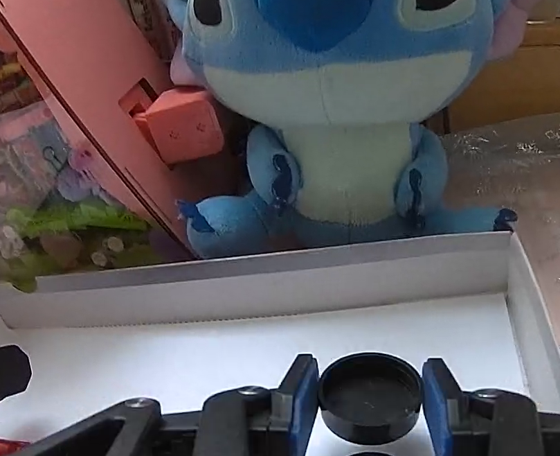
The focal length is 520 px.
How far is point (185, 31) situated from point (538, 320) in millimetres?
206

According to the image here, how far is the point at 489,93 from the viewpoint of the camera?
0.297 meters

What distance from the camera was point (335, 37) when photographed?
0.193 m

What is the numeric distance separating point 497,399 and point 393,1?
0.157 m

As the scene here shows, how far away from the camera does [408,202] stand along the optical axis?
231mm

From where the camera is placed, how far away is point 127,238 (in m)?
0.285

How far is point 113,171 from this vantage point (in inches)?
10.11

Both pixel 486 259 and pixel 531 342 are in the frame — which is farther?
pixel 486 259

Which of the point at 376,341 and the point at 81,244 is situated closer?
the point at 376,341

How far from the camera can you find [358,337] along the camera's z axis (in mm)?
218

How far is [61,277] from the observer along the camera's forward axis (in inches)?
10.56

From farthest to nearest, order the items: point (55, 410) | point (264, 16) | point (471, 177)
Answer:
point (471, 177), point (55, 410), point (264, 16)

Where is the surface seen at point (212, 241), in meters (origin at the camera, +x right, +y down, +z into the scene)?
(-0.033, 0.006, 0.248)

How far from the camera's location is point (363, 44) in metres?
0.194

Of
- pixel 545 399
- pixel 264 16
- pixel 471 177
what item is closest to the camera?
pixel 545 399

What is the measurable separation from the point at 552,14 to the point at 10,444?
390 mm

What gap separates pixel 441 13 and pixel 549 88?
0.138 metres

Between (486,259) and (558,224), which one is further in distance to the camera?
(558,224)

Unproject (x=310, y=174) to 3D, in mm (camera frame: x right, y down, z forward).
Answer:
(14, -24, 237)

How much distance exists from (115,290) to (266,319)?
0.082m

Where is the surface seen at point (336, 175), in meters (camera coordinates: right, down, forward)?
(0.026, -0.024, 0.233)

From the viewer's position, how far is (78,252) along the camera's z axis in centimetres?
29.6

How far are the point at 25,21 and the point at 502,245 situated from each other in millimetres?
251
